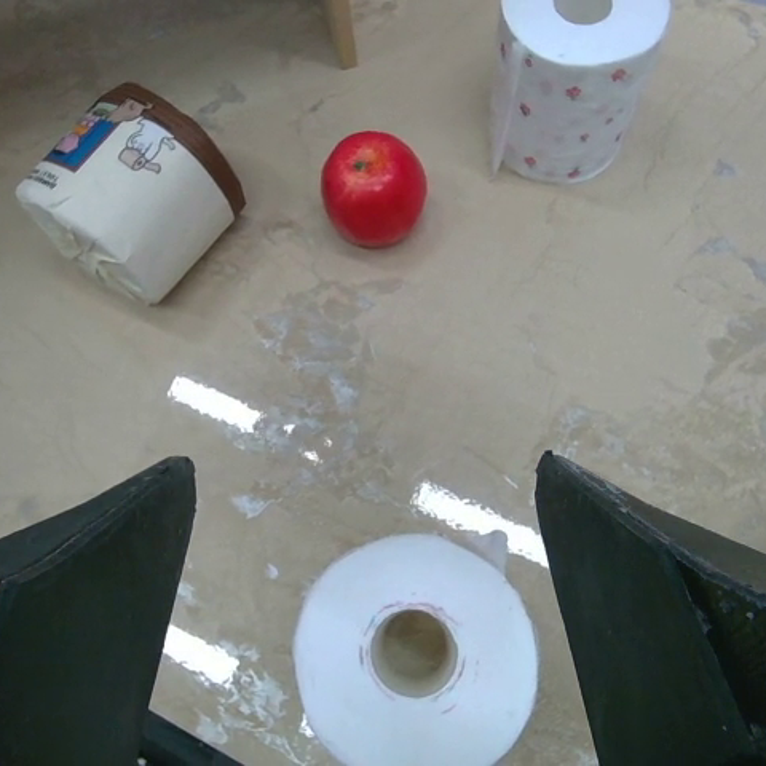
(1) How far forward of the tool tip is the bare white roll at (414, 650), along the tool axis? Report lengths in mm.
Solution: 13 mm
(2) Would moving the gripper 210 mm in its pointing direction leave it still before the red apple? (Y/N)
Solution: Y
(3) How far do I shift left or right to line up with the red apple? Report lengths in mm.
Solution: 4 mm right
